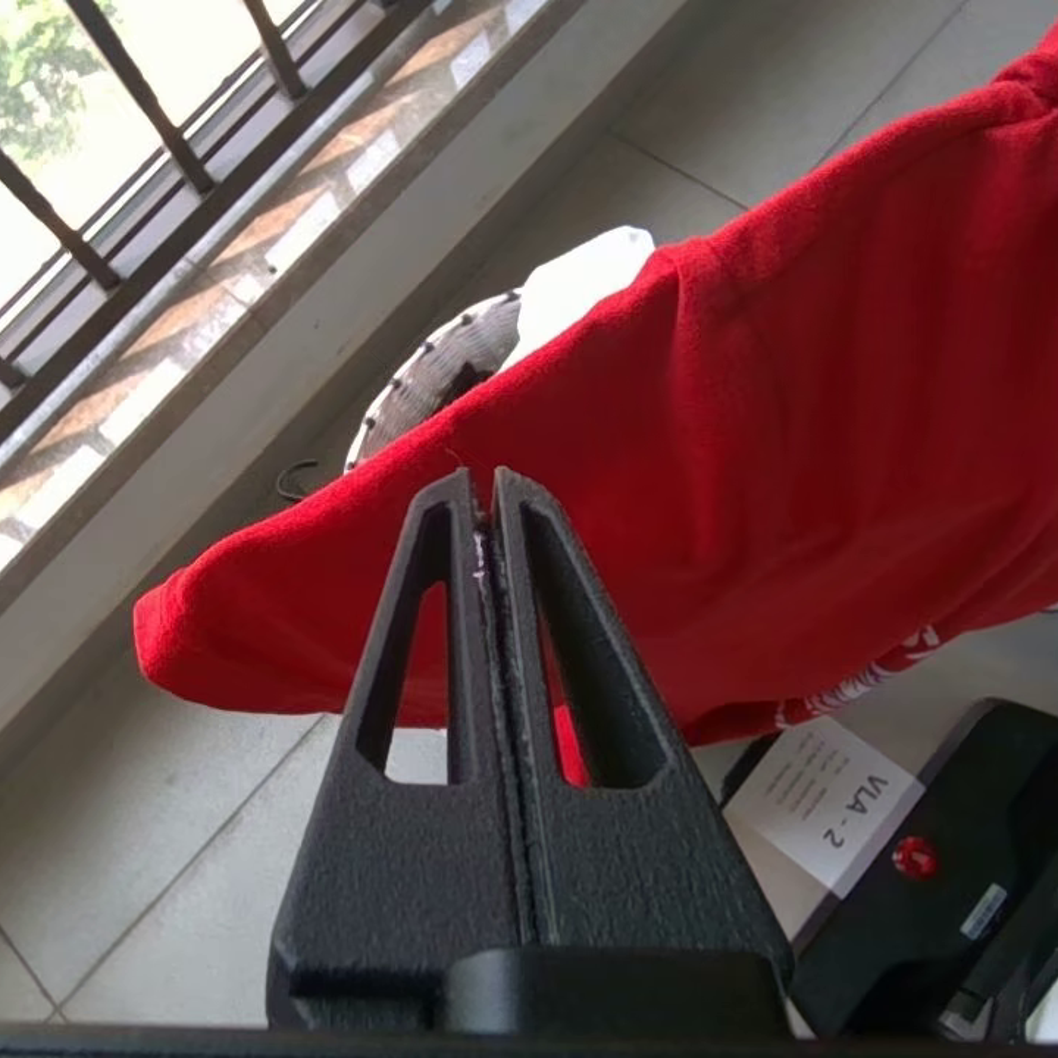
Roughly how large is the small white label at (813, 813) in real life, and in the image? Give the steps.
Actual size ≈ 10.2 cm
Edge pixels: (785, 853), (865, 742)
Apparent size = √((865 − 785)² + (853 − 742)²) = 137 px
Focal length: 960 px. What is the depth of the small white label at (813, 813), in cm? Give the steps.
Depth = focal length × actual size / apparent size = 960 × 10.2 / 137 = 71.5 cm
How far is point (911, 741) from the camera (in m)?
0.70
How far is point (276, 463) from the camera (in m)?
1.17
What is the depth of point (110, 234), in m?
0.94
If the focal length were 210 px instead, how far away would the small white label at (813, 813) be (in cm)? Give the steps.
Depth = focal length × actual size / apparent size = 210 × 10.2 / 137 = 15.6 cm
